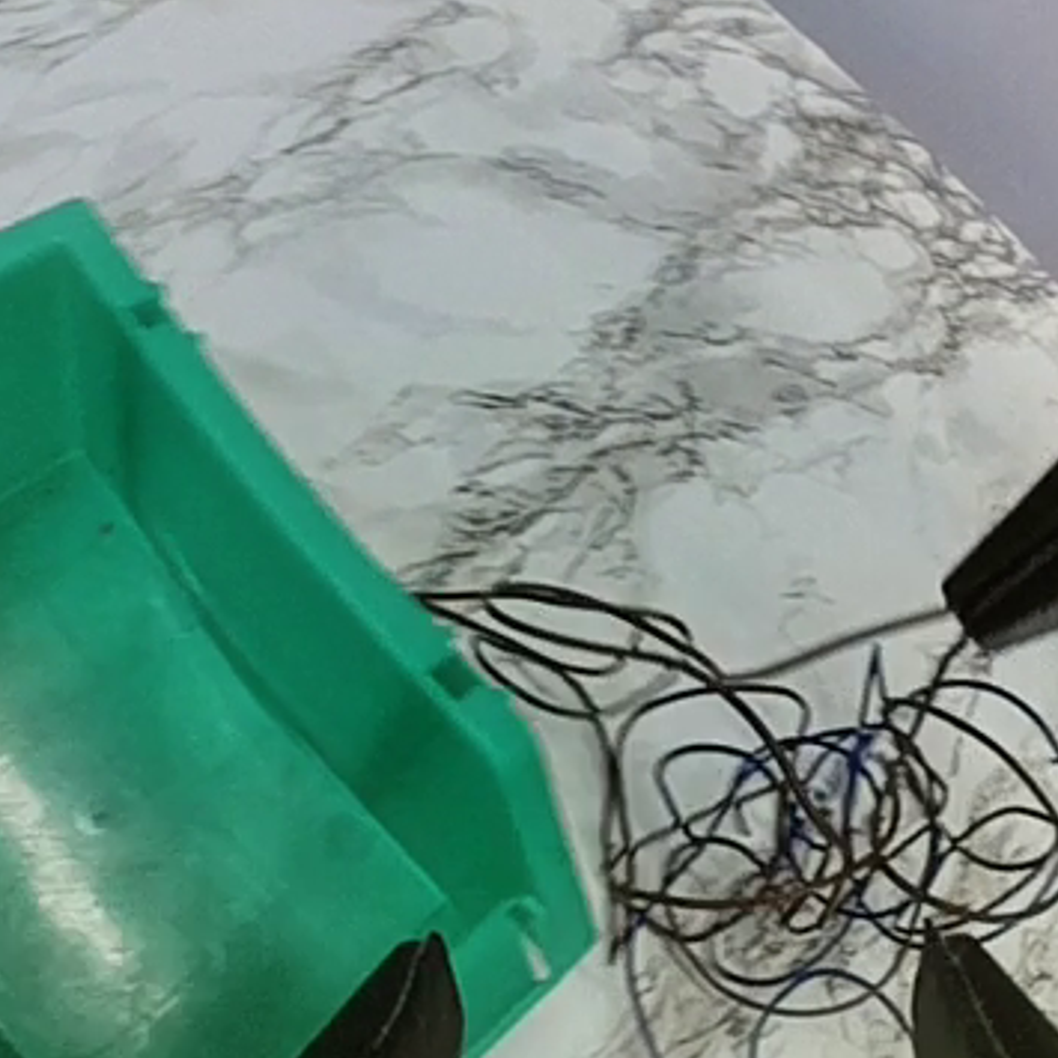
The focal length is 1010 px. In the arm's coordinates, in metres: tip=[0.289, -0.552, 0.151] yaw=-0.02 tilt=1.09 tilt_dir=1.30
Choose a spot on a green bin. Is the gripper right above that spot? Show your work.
Green bin: pixel (99, 761)
Where the gripper would land: (426, 1026)
Offset right in the image ≈ -0.079 m
Offset up in the image ≈ 0.046 m
Image right, in the arm's axes = (cos(yaw), sin(yaw)) = (cos(-0.02), sin(-0.02)) = (1.000, -0.020)
Image up, in the arm's axes = (-sin(yaw), cos(yaw)) = (0.020, 1.000)
Move = offset right × image right + offset up × image up = -0.079 × (1.000, -0.020) + 0.046 × (0.020, 1.000) = (-0.078, 0.048) m
Goal = tip + move = (0.289, -0.552) + (-0.078, 0.048) = (0.211, -0.504) m
Distance to move = √((-0.078)² + 0.048²) = 0.092 m
Lined up (within 0.02 m)? 0.092 ≥ 0.02, so no
